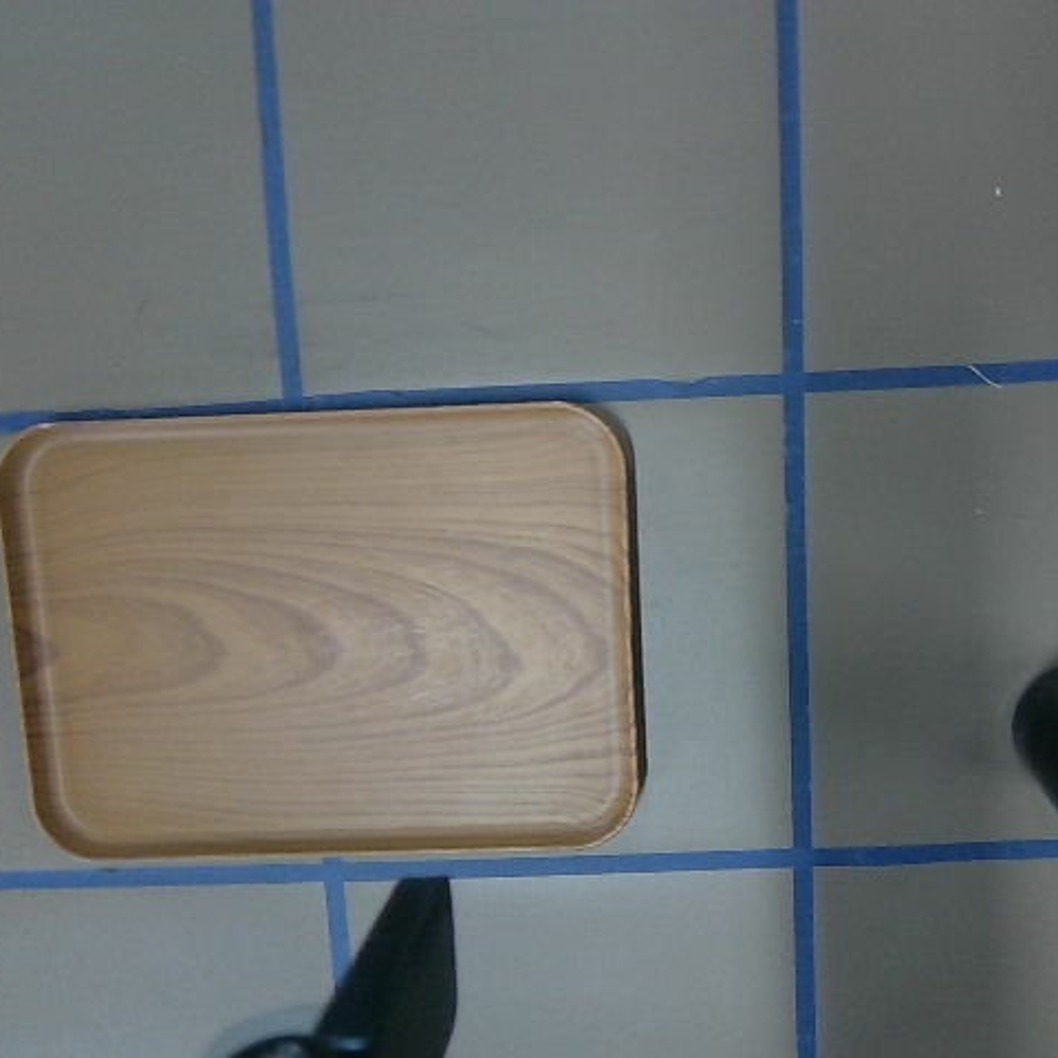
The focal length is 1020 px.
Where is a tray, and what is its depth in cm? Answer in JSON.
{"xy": [327, 629], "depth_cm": 51.4}
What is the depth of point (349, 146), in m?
0.484
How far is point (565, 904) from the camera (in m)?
0.529
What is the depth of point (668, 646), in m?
0.510
